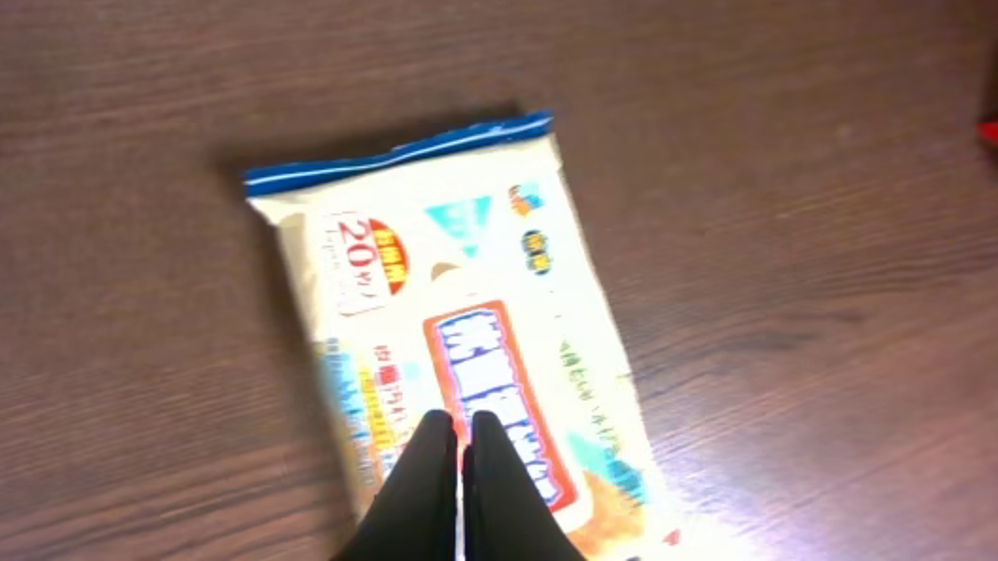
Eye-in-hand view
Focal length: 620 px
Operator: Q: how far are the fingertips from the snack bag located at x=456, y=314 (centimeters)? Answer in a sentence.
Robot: The separation between the fingertips and the snack bag located at x=456, y=314 measures 15.0 centimeters.
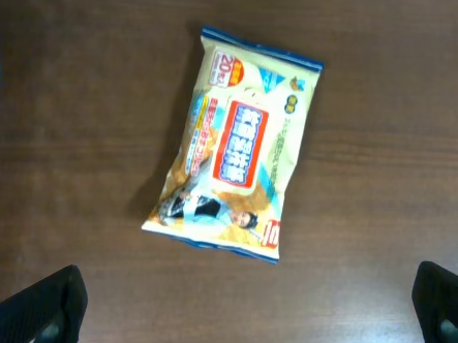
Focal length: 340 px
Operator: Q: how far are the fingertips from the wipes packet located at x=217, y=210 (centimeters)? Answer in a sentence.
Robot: The separation between the fingertips and the wipes packet located at x=217, y=210 measures 22.8 centimeters.
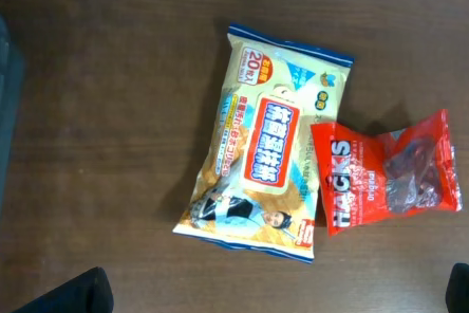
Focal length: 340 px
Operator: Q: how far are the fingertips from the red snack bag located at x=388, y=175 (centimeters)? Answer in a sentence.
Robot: The separation between the fingertips and the red snack bag located at x=388, y=175 measures 27.2 centimeters.
